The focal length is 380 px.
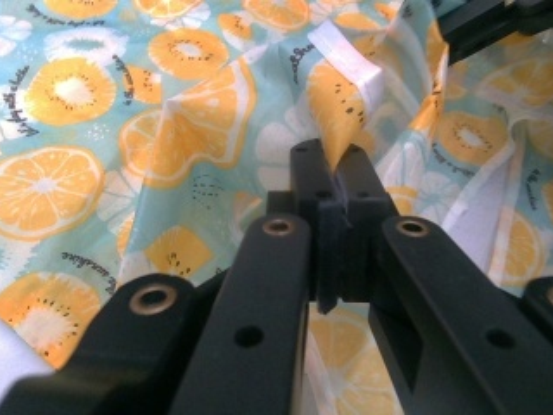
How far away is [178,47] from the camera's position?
239mm

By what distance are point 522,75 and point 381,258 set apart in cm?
21.3

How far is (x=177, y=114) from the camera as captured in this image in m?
0.167

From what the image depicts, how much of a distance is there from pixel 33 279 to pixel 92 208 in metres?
0.038

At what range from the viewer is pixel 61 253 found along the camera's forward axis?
0.171 m

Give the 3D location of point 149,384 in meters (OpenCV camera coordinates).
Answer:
(-0.017, 0.024, 0.051)

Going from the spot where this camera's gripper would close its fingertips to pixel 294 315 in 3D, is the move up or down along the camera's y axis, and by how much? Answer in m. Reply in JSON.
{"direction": "down", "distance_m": 0.022}

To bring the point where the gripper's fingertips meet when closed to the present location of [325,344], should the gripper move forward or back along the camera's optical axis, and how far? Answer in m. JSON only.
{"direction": "forward", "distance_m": 0.055}

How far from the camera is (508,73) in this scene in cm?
22.5

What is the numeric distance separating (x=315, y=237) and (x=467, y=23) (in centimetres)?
16.0

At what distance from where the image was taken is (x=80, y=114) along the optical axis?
0.209 metres

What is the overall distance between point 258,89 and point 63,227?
108 millimetres

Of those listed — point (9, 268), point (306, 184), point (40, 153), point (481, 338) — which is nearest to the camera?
point (481, 338)

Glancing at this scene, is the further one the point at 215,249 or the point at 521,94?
the point at 521,94

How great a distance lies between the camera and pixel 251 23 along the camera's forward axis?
258 mm

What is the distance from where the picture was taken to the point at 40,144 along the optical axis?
19.6 cm

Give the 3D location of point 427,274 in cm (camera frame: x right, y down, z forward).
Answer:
(2.7, 1.2, 6.6)

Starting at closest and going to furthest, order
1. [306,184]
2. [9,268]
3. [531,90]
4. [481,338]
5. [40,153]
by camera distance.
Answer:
[481,338], [306,184], [9,268], [40,153], [531,90]

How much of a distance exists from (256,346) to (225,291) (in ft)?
0.046

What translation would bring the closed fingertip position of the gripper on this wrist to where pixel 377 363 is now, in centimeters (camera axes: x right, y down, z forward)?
(3.3, 7.2, 5.3)

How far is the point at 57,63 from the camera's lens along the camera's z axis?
0.224 meters

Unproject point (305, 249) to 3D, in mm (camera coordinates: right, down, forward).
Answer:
(6, 9, 76)

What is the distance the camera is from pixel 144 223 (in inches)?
6.27

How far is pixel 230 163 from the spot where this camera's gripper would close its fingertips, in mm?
75

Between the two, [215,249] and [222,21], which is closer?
[215,249]

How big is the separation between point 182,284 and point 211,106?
0.110m

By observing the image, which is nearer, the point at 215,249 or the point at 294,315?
the point at 294,315
